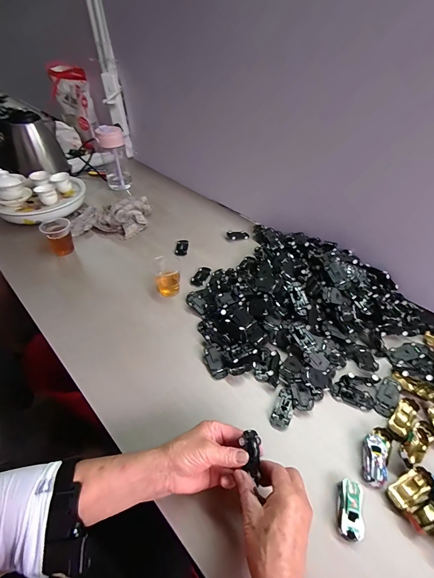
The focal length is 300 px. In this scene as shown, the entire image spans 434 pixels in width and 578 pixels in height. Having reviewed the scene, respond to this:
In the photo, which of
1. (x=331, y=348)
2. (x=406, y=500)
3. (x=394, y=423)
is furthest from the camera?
(x=331, y=348)

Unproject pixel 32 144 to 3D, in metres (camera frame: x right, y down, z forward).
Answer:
(-0.564, -0.443, 0.930)

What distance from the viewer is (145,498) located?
0.352 meters

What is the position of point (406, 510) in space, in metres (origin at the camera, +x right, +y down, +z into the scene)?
(0.241, 0.281, 0.364)

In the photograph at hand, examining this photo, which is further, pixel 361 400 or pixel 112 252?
pixel 112 252

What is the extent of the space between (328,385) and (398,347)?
16.6 centimetres

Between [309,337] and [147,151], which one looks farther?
[147,151]

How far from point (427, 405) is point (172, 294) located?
19.95 inches

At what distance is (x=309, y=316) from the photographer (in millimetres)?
543

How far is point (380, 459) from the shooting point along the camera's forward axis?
0.397 metres

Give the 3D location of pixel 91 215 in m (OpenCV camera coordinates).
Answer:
(-0.349, -0.205, 0.844)

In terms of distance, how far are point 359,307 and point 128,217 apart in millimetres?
616

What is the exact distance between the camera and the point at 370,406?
1.522 feet

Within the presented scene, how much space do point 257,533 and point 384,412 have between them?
0.282 m

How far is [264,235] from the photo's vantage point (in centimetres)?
78.2

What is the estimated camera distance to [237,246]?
0.783 metres

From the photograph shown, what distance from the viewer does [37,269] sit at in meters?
0.775

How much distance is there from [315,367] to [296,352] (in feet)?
0.169

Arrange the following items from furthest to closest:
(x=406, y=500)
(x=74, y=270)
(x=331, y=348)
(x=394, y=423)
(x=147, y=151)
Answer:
(x=147, y=151), (x=74, y=270), (x=331, y=348), (x=394, y=423), (x=406, y=500)

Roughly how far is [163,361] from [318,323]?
0.978ft

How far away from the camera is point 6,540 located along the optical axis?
314mm

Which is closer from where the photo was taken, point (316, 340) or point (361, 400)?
point (361, 400)

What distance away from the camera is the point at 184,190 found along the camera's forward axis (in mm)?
1034
